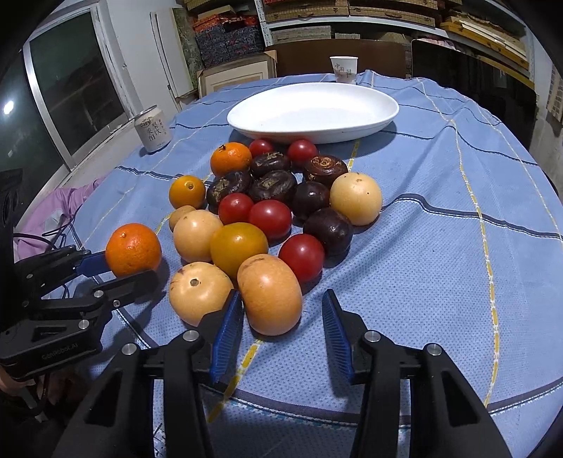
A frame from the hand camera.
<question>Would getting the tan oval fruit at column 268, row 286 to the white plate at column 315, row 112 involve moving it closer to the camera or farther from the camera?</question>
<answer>Farther</answer>
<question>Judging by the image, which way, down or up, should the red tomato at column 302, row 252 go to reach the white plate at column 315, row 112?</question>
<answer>Up</answer>
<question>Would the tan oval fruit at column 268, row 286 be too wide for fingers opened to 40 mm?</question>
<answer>No</answer>
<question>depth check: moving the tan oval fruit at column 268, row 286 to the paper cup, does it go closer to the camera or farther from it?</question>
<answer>Farther</answer>
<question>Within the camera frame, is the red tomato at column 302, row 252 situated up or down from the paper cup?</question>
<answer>Down</answer>
